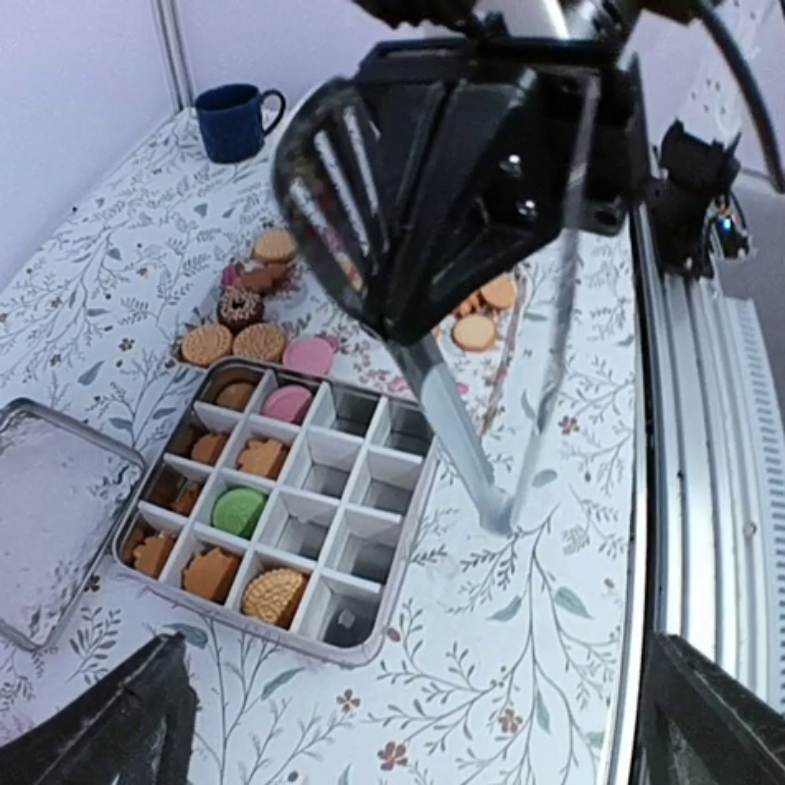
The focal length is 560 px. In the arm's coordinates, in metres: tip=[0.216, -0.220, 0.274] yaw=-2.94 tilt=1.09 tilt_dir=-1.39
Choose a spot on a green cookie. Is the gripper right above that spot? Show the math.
Green cookie: pixel (235, 515)
Spot straight below the gripper: (404, 730)
Offset right in the image ≈ -0.114 m
Offset up in the image ≈ 0.132 m
Image right, in the arm's axes = (cos(yaw), sin(yaw)) = (cos(-2.94), sin(-2.94)) = (-0.980, -0.200)
Image up, in the arm's axes = (-sin(yaw), cos(yaw)) = (0.200, -0.980)
Move = offset right * image right + offset up * image up = -0.114 * (-0.980, -0.200) + 0.132 * (0.200, -0.980) = (0.138, -0.107) m
Goal = tip + move = (0.216, -0.220) + (0.138, -0.107) = (0.354, -0.327) m
Distance to move = sqrt(0.138^2 + (-0.107)^2) = 0.175 m
Lined up (within 0.02 m)? 0.175 >= 0.02, so no
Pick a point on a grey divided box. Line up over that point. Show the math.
Grey divided box: pixel (348, 490)
Spot straight below the gripper: (404, 730)
Offset right in the image ≈ -0.037 m
Offset up in the image ≈ 0.147 m
Image right, in the arm's axes = (cos(yaw), sin(yaw)) = (cos(-2.94), sin(-2.94)) = (-0.980, -0.200)
Image up, in the arm's axes = (-sin(yaw), cos(yaw)) = (0.200, -0.980)
Move = offset right * image right + offset up * image up = -0.037 * (-0.980, -0.200) + 0.147 * (0.200, -0.980) = (0.066, -0.137) m
Goal = tip + move = (0.216, -0.220) + (0.066, -0.137) = (0.282, -0.357) m
Distance to move = sqrt(0.066^2 + (-0.137)^2) = 0.152 m
Lined up before moving (within 0.02 m)? 0.152 >= 0.02, so no
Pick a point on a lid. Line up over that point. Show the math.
Lid: pixel (18, 531)
Spot straight below the gripper: (404, 730)
Offset right in the image ≈ -0.315 m
Offset up in the image ≈ 0.115 m
Image right, in the arm's axes = (cos(yaw), sin(yaw)) = (cos(-2.94), sin(-2.94)) = (-0.980, -0.200)
Image up, in the arm's axes = (-sin(yaw), cos(yaw)) = (0.200, -0.980)
Move = offset right * image right + offset up * image up = -0.315 * (-0.980, -0.200) + 0.115 * (0.200, -0.980) = (0.332, -0.050) m
Goal = tip + move = (0.216, -0.220) + (0.332, -0.050) = (0.548, -0.270) m
Distance to move = sqrt(0.332^2 + (-0.050)^2) = 0.336 m
Lined up before moving (within 0.02 m)? 0.336 >= 0.02, so no
